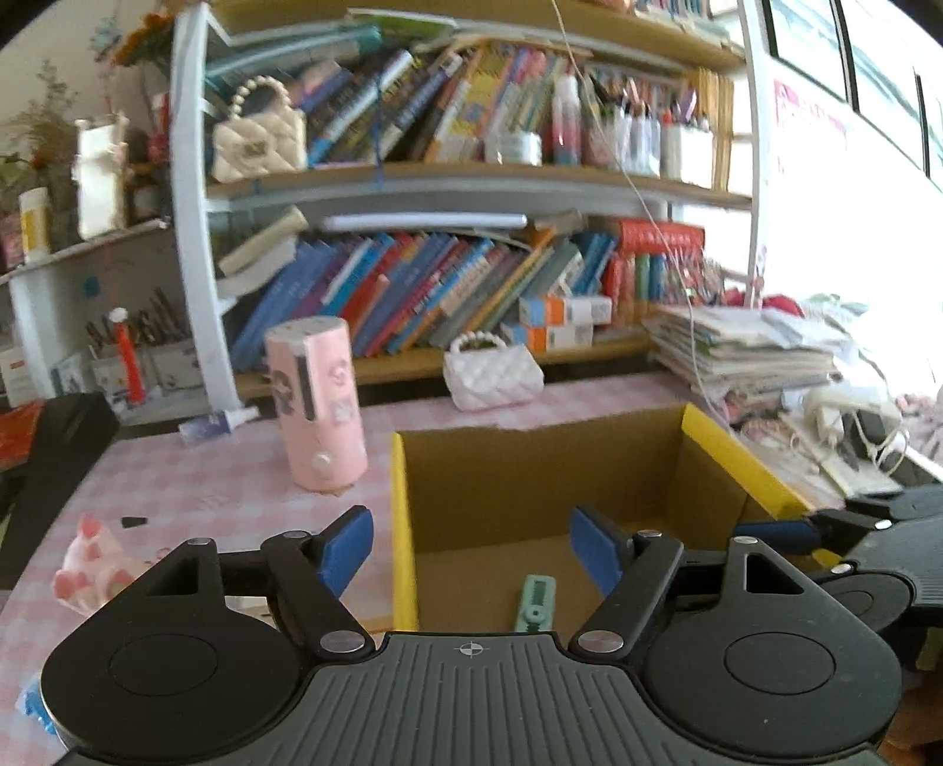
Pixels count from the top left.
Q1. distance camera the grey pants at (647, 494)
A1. Not found.

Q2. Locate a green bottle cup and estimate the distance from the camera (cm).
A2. Not visible.

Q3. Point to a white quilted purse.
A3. (493, 375)

